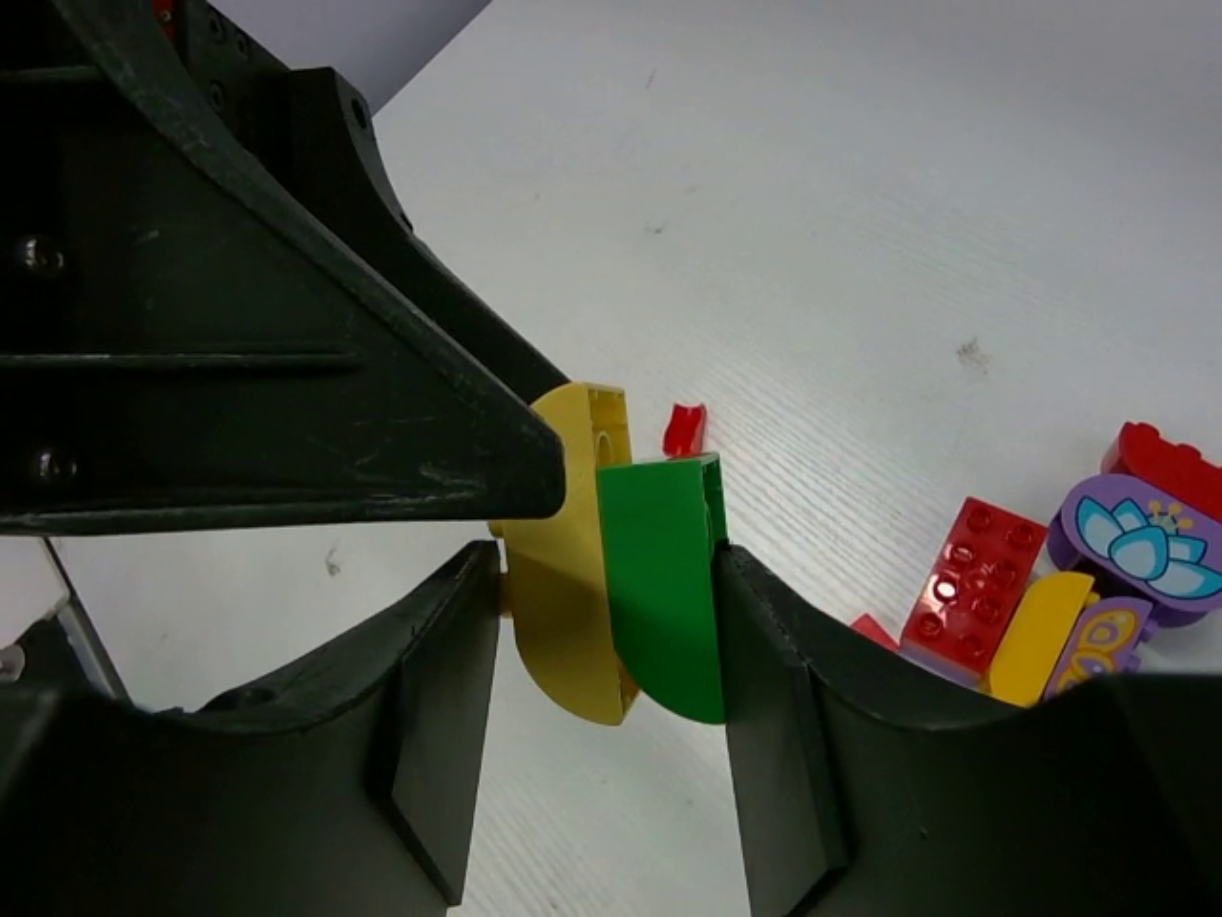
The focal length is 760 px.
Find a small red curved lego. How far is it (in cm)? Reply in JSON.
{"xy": [684, 430], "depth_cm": 37.8}
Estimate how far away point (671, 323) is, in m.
0.42
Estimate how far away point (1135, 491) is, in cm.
28.6
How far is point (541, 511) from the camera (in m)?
0.11
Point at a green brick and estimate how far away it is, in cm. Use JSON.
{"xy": [663, 507], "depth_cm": 13.3}
